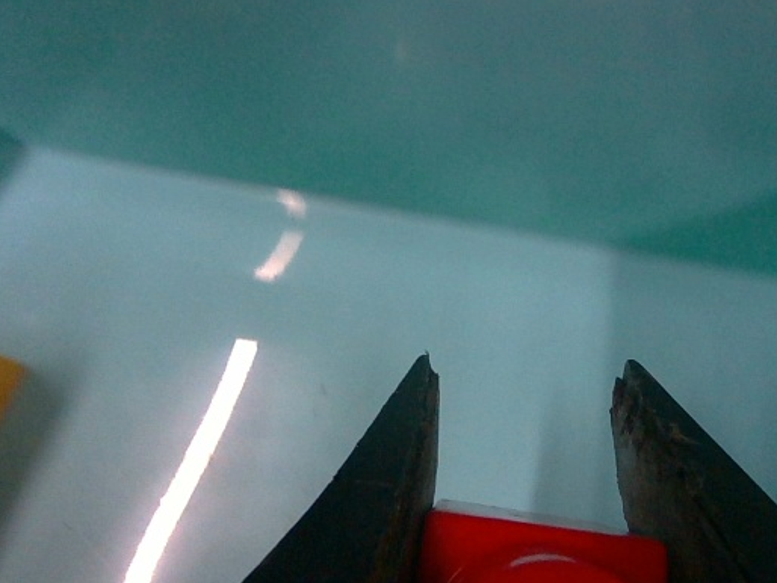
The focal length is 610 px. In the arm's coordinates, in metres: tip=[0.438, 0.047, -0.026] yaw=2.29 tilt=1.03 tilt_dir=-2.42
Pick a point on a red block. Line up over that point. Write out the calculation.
Red block: at (544, 556)
Spot straight below the gripper: (507, 442)
Offset right in the picture ≈ 0.001 m
Offset up in the picture ≈ -0.028 m
Picture right, in the arm's axes = (cos(yaw), sin(yaw)) = (cos(2.29), sin(2.29)) = (-0.659, 0.752)
Picture up, in the arm's axes = (-sin(yaw), cos(yaw)) = (-0.752, -0.659)
Move = offset right * picture right + offset up * picture up = 0.001 * (-0.659, 0.752) + (-0.028) * (-0.752, -0.659) = (0.020, 0.019) m
Goal = tip + move = (0.438, 0.047) + (0.020, 0.019) = (0.458, 0.066) m
Distance to move = sqrt(0.020^2 + 0.019^2) = 0.028 m
Lined up to begin with (within 0.02 m)? 0.028 >= 0.02, so no
